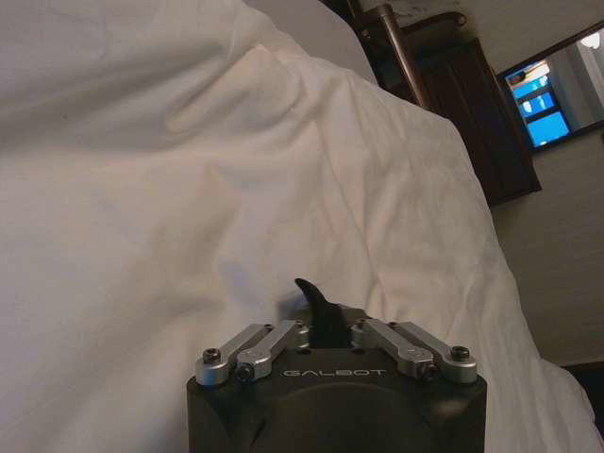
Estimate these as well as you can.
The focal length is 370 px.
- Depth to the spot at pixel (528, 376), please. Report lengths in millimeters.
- Close to 787 mm.
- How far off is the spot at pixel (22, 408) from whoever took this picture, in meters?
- That's 0.105 m.
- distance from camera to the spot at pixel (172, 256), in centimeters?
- Its depth is about 16.5 cm.
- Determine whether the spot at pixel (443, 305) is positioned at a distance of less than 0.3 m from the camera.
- no
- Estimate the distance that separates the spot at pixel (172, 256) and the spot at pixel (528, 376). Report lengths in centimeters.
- About 87.5 cm, straight-line.
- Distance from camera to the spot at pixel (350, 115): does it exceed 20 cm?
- yes
